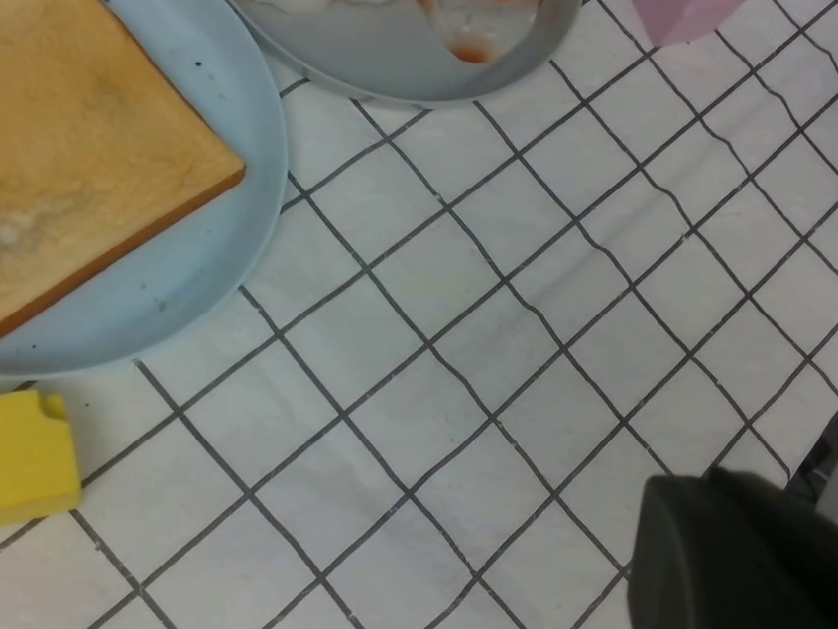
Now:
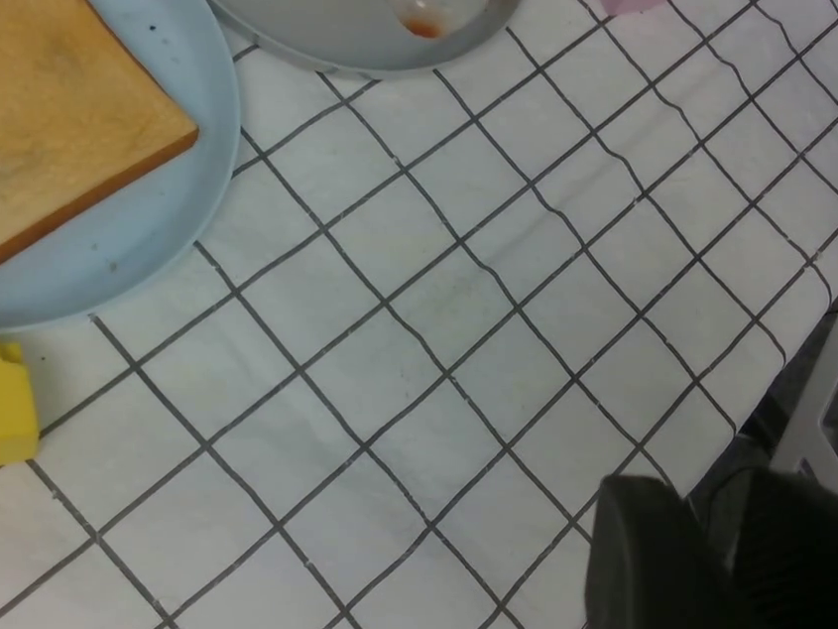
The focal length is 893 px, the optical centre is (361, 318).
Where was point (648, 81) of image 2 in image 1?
[695, 114]
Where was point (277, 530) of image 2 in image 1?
[320, 582]
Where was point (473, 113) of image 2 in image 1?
[517, 148]
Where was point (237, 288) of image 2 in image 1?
[280, 330]
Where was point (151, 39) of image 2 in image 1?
[197, 75]
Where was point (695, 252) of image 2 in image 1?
[746, 289]
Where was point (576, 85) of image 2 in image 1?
[622, 118]
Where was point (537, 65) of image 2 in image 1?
[581, 98]
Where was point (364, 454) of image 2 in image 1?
[408, 502]
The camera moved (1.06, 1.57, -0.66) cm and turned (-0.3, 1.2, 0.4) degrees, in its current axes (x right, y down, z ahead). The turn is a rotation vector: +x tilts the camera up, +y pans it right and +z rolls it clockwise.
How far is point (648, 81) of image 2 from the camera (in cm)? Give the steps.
In image 1: (695, 114)
Lens distortion: small
Without the rotation = (695, 114) rotated by (0.3, -1.2, -0.4) degrees = (673, 108)
Shift in y = 108 − 81 = 27 px
Pixels from centre = 108 − 318 = -210 px
Depth = (focal length × move down − pixels from centre × move ahead) / shift = (893 × 1.57 − (-210) × (-0.66)) / 27 = (1402.01 − 138.6) / 27 = 1263.41 / 27 = 46.8 cm
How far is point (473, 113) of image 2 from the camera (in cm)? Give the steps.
In image 1: (517, 148)
Lens distortion: small
Without the rotation = (517, 148) rotated by (0.3, -1.2, -0.4) degrees = (497, 143)
Shift in y = 143 − 113 = 30 px
Pixels from centre = 143 − 318 = -175 px
Depth = (focal length × move down − pixels from centre × move ahead) / shift = (893 × 1.57 − (-175) × (-0.66)) / 30 = (1402.01 − 115.5) / 30 = 1286.51 / 30 = 42.9 cm
